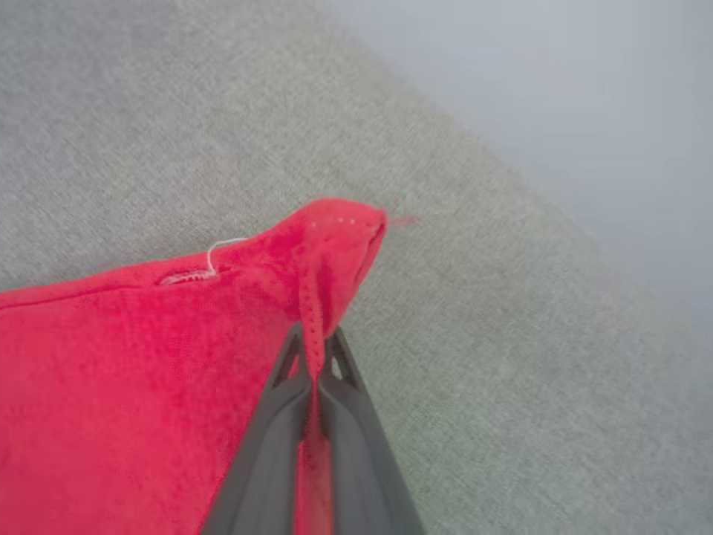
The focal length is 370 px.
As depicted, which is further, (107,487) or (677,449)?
(677,449)

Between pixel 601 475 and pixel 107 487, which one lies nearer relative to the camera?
pixel 107 487

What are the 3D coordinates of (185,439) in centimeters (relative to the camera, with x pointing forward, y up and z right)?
(14.8, -7.4, -7.3)

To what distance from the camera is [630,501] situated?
0.632 ft

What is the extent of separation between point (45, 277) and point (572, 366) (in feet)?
0.88

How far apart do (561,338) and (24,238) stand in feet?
0.90

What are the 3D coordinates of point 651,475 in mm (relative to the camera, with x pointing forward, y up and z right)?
(199, -107, 151)

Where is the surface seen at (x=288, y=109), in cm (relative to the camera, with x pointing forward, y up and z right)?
(19.5, 8.6, -3.7)

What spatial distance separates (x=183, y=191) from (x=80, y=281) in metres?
0.06

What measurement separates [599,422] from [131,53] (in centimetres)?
31.5

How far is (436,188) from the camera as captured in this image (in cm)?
20.6

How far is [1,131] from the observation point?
0.16 m

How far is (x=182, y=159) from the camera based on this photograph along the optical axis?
6.95 inches

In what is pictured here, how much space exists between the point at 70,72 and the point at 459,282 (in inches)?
9.21

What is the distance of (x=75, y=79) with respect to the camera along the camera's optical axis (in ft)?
0.56

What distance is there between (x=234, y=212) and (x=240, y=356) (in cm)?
7.0

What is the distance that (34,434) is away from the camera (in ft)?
0.44

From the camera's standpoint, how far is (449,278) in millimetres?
197

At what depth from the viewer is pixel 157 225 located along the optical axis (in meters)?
0.17

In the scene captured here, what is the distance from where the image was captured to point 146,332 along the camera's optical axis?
0.498 feet
